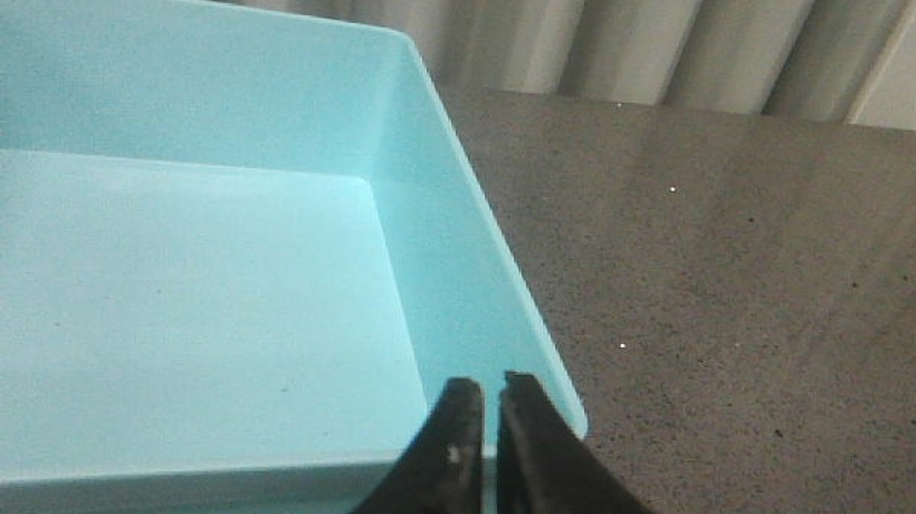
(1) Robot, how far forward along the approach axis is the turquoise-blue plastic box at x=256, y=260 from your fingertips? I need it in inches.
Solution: about 11.1in
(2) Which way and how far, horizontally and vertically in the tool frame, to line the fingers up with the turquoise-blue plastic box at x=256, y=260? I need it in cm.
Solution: 12.1cm left, then 7.4cm down
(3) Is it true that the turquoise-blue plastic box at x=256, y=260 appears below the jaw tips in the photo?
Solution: no
